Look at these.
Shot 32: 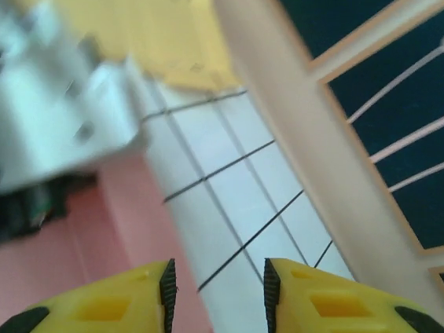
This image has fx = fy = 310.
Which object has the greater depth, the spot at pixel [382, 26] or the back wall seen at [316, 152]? back wall seen at [316, 152]
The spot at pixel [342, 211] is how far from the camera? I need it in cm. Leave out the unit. 55.4
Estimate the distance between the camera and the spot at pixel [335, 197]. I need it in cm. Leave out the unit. 55.4
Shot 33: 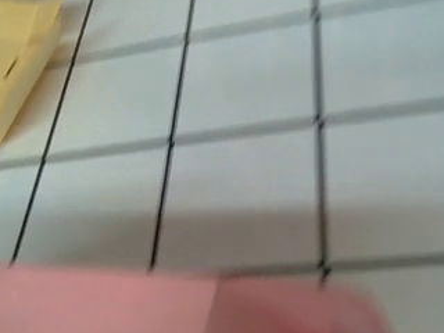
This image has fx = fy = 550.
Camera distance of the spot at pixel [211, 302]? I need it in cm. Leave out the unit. 18.4
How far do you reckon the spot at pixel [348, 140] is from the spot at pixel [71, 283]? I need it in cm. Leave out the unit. 19.2
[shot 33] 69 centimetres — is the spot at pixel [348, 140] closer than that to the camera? Yes.
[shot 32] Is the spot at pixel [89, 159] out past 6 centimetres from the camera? Yes.
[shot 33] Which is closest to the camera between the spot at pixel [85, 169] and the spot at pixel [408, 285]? spot at pixel [408, 285]
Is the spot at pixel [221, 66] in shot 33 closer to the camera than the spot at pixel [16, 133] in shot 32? No.
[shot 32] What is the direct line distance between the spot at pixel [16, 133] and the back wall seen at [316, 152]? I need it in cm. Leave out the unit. 48.3
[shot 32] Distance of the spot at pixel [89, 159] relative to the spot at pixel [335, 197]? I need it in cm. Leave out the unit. 49.5
